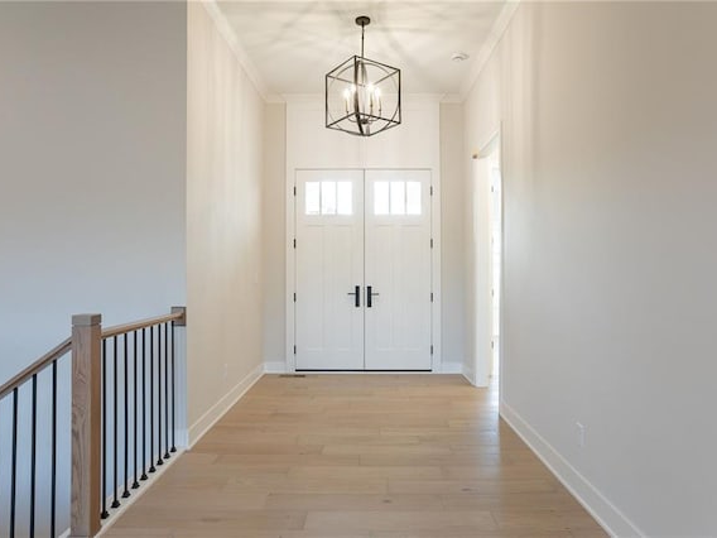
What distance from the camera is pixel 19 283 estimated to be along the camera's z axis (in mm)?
3405

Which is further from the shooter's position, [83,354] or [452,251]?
[452,251]

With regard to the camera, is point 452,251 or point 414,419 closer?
point 414,419

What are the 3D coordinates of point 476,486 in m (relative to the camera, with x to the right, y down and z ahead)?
(0.63, 1.16, 2.66)

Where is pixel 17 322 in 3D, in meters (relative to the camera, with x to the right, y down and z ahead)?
(-2.29, 0.36, 3.40)

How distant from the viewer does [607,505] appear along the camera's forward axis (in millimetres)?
2206

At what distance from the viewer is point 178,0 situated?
328 centimetres

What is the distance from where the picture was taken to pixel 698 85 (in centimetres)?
160

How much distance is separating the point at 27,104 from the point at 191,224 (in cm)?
138

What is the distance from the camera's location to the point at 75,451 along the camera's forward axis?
2.27m

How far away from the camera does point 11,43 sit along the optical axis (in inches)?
135

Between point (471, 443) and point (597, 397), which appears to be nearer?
point (597, 397)

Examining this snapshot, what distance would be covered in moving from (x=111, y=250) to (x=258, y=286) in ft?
7.17

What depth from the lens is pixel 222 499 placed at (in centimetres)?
255

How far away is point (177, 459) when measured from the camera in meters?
3.09

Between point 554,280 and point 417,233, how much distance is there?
2.93 m

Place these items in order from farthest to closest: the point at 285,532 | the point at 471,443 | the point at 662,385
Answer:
the point at 471,443 > the point at 285,532 > the point at 662,385

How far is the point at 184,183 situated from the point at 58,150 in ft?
2.99

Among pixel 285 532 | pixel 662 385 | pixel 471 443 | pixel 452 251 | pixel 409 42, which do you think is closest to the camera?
pixel 662 385

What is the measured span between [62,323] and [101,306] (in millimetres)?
320

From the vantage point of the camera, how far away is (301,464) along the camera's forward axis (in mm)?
2996

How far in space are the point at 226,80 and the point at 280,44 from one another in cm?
59

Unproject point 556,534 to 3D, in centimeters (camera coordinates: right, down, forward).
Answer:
(86, 116, 216)
